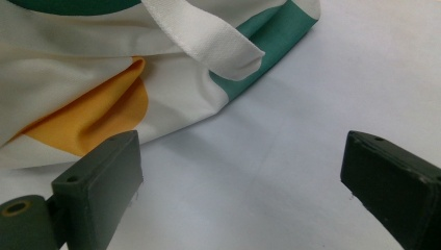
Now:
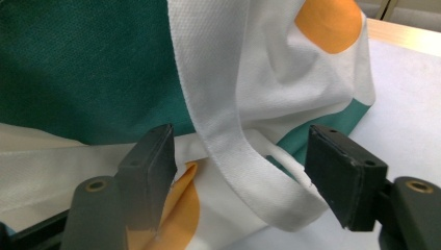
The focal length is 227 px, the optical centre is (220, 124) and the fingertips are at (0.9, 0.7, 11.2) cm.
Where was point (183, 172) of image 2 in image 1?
[130, 65]
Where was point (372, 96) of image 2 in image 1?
[318, 11]
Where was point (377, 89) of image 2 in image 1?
[322, 8]
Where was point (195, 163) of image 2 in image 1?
[142, 58]
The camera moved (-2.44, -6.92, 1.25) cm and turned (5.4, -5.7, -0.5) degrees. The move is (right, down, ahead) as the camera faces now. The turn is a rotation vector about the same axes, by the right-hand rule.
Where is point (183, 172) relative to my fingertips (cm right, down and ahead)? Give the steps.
In image 1: (130, 65)
Lens distortion: small
Corrected for the turn = (130, 65) rotated by (-5.4, 5.7, 0.5) degrees = (157, 88)
Disparity in y = 88 - 172 = -84 px
Pixels from centre = 88 - 124 = -36 px
Depth = (focal length × move down - pixels from centre × move ahead) / disparity = (227 × (-6.92) - (-36) × 1.25) / (-84) = (-1570.84 - (-45)) / (-84) = -1525.84 / (-84) = 18.2 cm
Right of the camera = (x - centre x) × depth / focal length = (183 - 220) × 18.2 / 227 = -3.0 cm
Down from the camera = (y - centre y) × depth / focal length = (172 - 124) × 18.2 / 227 = 3.8 cm
From the fingertips = (right, down, depth) - fingertips = (-3.0, 3.8, 18.2) - (0.9, 0.7, 11.2) = (-3.9, 3.1, 7.0) cm
Between the fingers? no
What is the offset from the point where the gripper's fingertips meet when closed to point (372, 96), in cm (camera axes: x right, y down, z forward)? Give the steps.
In image 1: (318, 11)
Lens distortion: small
Corrected for the turn = (318, 11) rotated by (-5.4, 5.7, 0.5) degrees = (342, 33)
Disparity in y = 33 - 96 = -63 px
Pixels from centre = 33 - 124 = -91 px
Depth = (focal length × move down - pixels from centre × move ahead) / disparity = (227 × (-6.92) - (-91) × 1.25) / (-63) = (-1570.84 - (-113.75)) / (-63) = -1457.09 / (-63) = 23.1 cm
Right of the camera ≈ 15.7 cm
Down from the camera ≈ -2.9 cm
From the fingertips = (right, down, depth) - fingertips = (15.7, -2.9, 23.1) - (0.9, 0.7, 11.2) = (14.8, -3.6, 11.9) cm
Between the fingers? no
